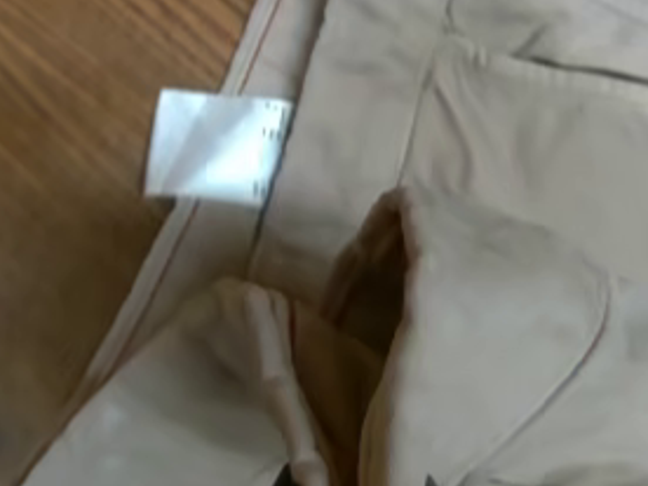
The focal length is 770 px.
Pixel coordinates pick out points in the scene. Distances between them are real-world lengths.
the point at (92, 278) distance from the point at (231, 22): 95 mm
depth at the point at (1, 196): 239 mm
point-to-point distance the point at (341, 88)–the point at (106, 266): 96 mm
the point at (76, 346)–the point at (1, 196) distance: 52 mm
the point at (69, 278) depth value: 243 mm
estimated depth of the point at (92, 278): 245 mm
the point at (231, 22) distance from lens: 256 mm
